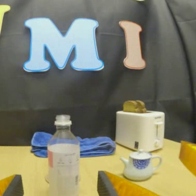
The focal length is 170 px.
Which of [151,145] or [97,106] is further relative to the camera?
[97,106]

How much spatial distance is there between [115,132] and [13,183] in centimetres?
71.8

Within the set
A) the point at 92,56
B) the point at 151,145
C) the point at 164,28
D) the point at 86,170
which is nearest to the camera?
the point at 86,170

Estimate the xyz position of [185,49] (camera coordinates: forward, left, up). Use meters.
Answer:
(0.948, -0.608, 0.360)

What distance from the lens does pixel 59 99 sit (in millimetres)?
712

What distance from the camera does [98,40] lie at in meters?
0.79

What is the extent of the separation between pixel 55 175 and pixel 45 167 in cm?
22.5

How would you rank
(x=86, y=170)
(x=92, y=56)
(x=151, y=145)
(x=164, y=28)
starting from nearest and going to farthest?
1. (x=86, y=170)
2. (x=151, y=145)
3. (x=92, y=56)
4. (x=164, y=28)

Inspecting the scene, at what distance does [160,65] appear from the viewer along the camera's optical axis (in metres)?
0.91

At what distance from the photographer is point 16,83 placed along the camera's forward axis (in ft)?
2.15

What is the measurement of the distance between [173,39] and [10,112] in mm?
1078

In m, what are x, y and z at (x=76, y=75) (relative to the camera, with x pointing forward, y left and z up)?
(0.738, 0.094, 0.115)

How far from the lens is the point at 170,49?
942 mm

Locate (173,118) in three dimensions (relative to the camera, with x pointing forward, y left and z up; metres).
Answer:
(0.915, -0.458, -0.128)

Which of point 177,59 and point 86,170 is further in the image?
point 177,59

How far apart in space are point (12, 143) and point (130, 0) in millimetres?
1168

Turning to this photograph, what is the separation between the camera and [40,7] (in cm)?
70.7

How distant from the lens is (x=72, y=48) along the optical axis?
0.74m

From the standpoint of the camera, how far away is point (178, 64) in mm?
948

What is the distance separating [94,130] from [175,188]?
1.630 ft

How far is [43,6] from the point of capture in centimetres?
71.2

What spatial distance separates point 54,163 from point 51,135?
0.43 metres
